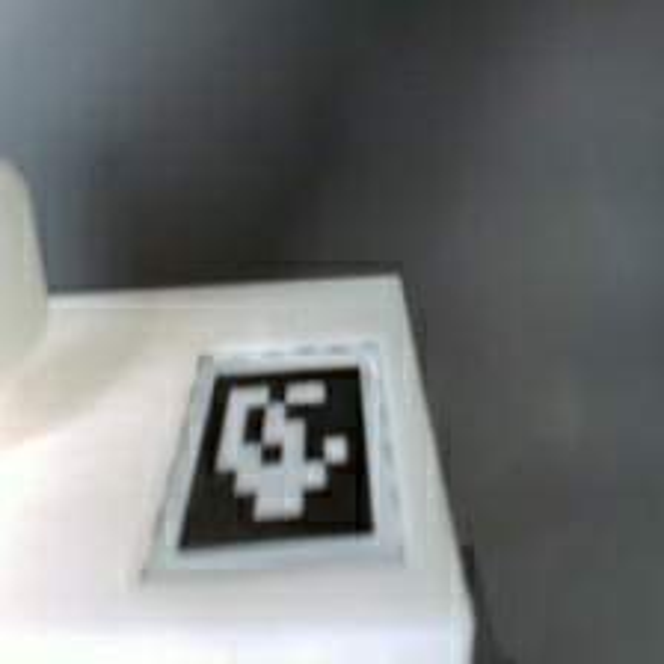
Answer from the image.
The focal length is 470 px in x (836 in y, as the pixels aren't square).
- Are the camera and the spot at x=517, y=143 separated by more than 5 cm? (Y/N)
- Y
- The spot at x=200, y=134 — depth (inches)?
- 4.4 in
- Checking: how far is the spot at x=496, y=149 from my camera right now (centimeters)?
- 11.6 cm
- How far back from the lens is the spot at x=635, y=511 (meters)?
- 0.149 m
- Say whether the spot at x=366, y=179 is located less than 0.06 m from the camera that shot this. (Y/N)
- N
